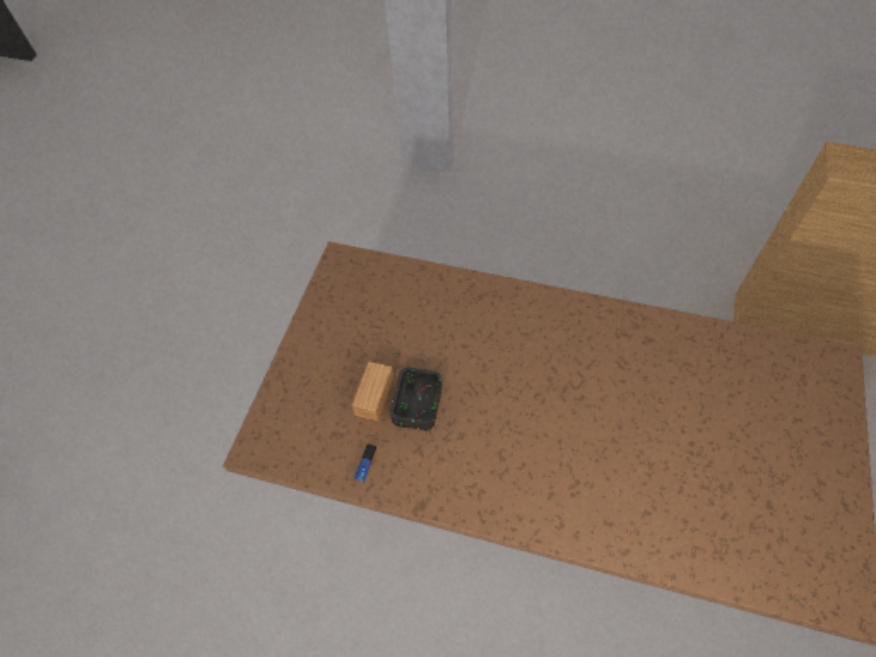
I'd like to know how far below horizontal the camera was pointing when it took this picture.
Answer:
57°.
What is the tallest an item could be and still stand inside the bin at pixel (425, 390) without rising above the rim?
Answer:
2.2 cm.
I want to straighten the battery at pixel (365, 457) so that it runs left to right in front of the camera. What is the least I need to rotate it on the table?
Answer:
73°.
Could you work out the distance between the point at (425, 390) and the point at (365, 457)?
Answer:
16.6 cm.
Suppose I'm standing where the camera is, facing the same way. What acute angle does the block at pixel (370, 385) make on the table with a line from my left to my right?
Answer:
74°.
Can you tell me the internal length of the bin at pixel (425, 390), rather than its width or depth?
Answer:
9.2 cm.
